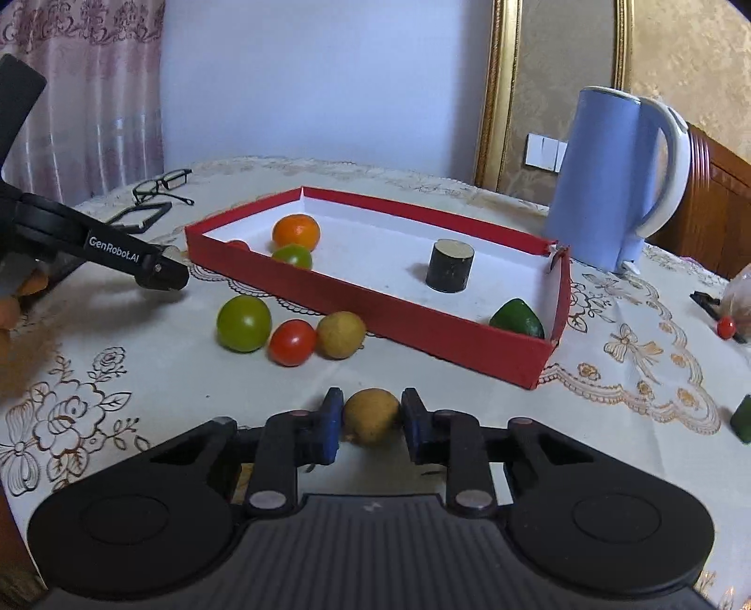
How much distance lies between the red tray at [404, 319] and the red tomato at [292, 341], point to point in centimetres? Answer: 6.7
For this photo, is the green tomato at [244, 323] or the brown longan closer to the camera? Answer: brown longan
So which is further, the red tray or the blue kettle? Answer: blue kettle
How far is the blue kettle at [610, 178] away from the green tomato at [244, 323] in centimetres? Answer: 41.7
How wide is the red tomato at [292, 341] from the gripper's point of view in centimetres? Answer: 2.4
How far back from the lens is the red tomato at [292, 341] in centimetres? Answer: 19.0
